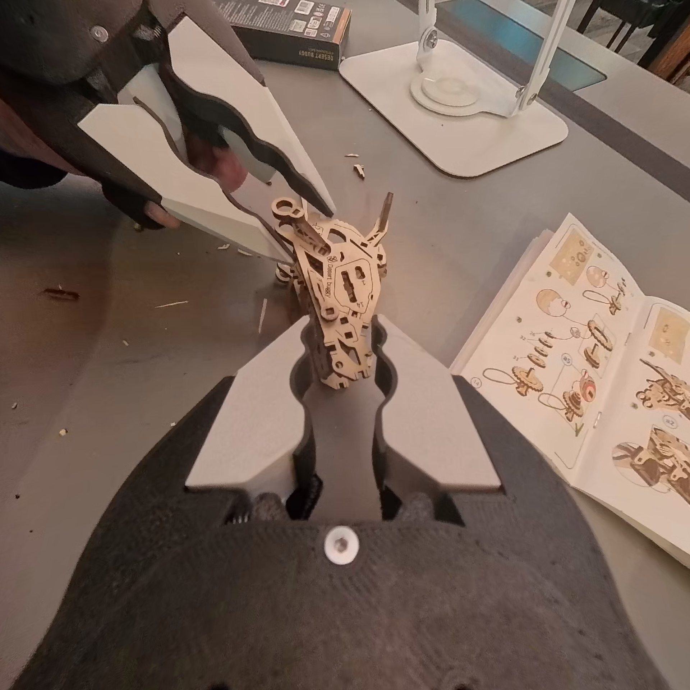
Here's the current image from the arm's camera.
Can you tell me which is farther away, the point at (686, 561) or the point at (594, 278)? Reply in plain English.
The farther one is the point at (594, 278).
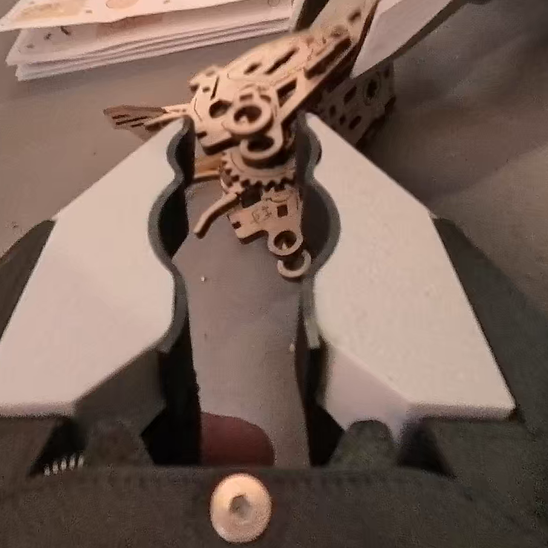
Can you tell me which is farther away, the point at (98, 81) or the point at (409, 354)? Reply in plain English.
The farther one is the point at (98, 81).
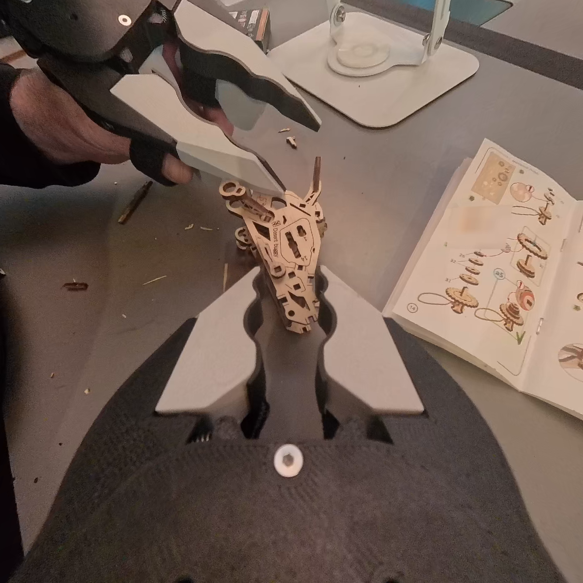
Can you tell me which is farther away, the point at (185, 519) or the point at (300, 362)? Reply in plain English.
The farther one is the point at (300, 362).
